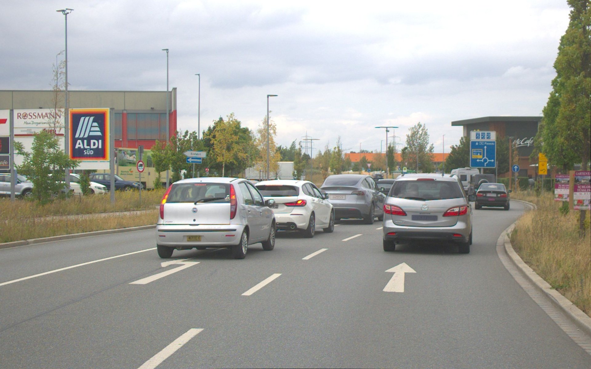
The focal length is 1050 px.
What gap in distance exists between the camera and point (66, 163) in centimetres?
4053

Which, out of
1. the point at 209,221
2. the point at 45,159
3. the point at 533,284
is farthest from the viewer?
the point at 45,159

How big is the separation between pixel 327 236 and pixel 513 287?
12.3 m

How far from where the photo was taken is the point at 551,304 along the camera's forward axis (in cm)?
1294

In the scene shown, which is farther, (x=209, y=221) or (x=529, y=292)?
(x=209, y=221)

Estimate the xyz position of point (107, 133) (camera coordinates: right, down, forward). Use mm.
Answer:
(-8490, -2126, 48055)

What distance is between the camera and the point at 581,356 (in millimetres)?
9196

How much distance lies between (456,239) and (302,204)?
611cm

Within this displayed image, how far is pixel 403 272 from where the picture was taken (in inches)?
667

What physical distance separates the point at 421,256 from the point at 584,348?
436 inches

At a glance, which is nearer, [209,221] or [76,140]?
[209,221]

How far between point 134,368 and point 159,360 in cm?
35

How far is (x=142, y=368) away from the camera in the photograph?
8.23 metres

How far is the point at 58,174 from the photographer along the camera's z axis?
4123cm

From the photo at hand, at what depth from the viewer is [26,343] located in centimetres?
946

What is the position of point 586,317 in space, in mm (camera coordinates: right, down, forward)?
(3056, 1423, 11003)

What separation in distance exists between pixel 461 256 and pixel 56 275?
8307 mm

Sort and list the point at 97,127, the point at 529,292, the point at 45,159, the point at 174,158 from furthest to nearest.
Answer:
1. the point at 174,158
2. the point at 97,127
3. the point at 45,159
4. the point at 529,292

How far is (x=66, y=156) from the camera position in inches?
1601

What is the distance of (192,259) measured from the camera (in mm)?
18711

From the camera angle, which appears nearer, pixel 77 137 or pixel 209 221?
pixel 209 221

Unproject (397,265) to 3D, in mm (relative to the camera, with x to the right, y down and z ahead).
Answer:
(1809, 1468, 18359)

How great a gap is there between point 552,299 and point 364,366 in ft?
18.6
